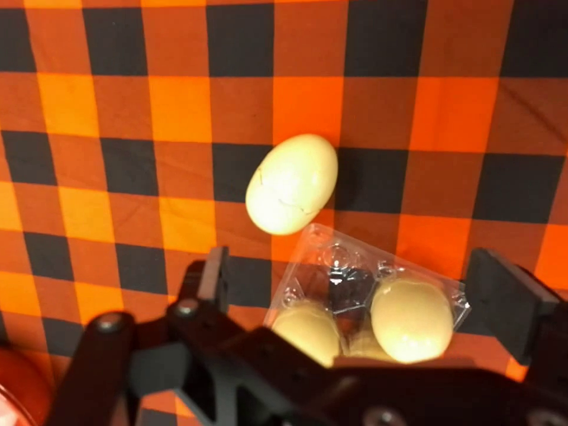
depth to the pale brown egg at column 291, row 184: 0.23 m
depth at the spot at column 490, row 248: 0.27 m
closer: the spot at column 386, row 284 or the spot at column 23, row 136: the spot at column 386, row 284
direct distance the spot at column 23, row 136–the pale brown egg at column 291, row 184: 0.21 m
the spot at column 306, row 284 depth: 0.30 m
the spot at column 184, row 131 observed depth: 0.28 m
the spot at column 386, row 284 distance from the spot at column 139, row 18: 0.22 m
